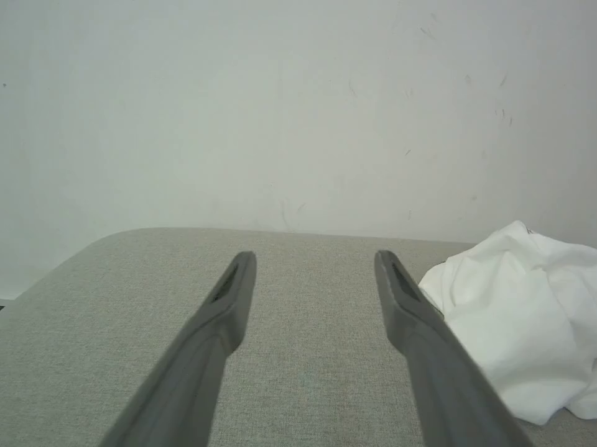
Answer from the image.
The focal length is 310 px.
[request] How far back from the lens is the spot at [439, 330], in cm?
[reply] 6.9 cm
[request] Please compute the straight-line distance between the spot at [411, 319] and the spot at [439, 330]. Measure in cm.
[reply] 0.7 cm
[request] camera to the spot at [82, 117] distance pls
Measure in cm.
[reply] 60.2 cm
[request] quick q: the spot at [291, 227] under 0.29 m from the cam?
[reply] no
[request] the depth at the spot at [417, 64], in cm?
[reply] 50.0 cm
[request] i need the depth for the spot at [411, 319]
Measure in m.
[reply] 0.074 m
